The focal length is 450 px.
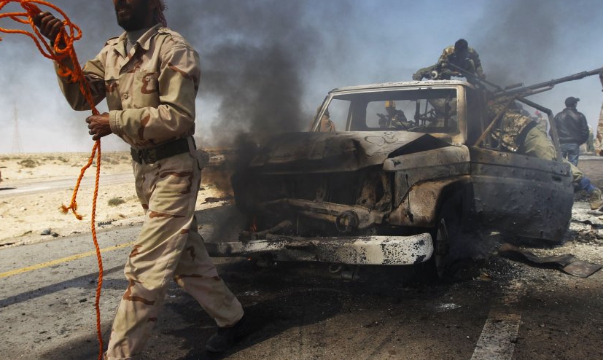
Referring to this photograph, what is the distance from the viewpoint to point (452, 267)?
155 inches

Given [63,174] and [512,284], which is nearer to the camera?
[512,284]

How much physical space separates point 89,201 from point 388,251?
1051 centimetres

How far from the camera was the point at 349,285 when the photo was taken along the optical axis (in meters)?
3.66

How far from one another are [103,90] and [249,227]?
1836mm

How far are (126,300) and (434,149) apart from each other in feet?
8.01

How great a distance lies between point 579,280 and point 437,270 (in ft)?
4.07

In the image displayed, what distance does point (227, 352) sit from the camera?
255 cm

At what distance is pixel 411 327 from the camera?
280cm

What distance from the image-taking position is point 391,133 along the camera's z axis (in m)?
3.83

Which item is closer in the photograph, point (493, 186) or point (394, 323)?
point (394, 323)

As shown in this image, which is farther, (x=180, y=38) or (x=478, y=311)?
(x=478, y=311)

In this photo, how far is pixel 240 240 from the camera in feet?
12.1

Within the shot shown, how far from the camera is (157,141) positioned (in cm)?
224

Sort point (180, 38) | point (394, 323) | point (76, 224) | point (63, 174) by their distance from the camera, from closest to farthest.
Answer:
point (180, 38), point (394, 323), point (76, 224), point (63, 174)

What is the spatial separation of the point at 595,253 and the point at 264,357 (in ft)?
13.1

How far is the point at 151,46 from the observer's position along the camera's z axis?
2.33 meters

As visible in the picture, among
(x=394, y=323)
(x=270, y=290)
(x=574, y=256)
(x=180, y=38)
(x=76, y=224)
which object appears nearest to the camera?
(x=180, y=38)

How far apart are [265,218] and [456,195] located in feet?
5.24

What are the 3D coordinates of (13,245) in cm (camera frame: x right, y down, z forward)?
(-375, 86, 588)

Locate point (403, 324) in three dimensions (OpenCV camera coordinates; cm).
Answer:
(64, 90, 285)

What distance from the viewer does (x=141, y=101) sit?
2.27 metres

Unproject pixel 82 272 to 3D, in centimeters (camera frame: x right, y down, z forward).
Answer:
(-210, 88, 433)
